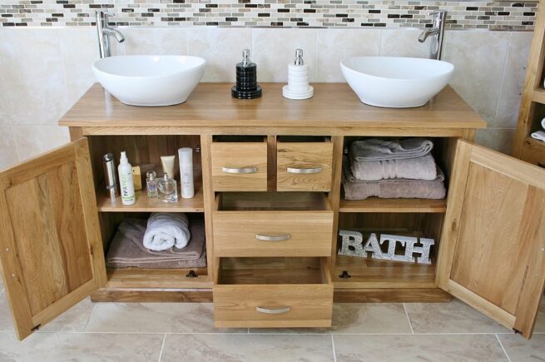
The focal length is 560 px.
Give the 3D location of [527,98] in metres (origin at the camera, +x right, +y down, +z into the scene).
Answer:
(0.93, -0.30, 2.03)

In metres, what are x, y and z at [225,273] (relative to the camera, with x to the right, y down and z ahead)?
(-0.17, 0.35, 2.08)

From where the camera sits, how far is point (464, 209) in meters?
1.90

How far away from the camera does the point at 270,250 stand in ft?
6.10

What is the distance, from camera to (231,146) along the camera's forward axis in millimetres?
1802

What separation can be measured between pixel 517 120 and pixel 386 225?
69cm

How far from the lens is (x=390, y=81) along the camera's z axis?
5.90ft

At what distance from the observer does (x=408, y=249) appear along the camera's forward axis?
85.6 inches

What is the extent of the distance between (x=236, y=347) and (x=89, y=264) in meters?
0.61

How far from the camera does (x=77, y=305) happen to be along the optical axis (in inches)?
83.3

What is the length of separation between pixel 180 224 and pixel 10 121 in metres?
0.86

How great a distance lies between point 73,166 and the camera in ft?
5.97

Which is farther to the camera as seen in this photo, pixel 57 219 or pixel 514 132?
pixel 514 132

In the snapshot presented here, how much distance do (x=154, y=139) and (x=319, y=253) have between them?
86 centimetres

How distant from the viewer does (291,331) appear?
6.48ft

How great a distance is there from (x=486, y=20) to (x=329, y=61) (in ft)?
2.06

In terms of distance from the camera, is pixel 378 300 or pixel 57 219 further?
pixel 378 300

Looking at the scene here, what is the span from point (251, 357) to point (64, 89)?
1304 millimetres

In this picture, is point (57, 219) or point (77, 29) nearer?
point (57, 219)

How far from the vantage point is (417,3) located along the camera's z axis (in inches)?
84.2

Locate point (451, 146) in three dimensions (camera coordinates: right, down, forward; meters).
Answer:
(0.63, -0.12, 1.95)
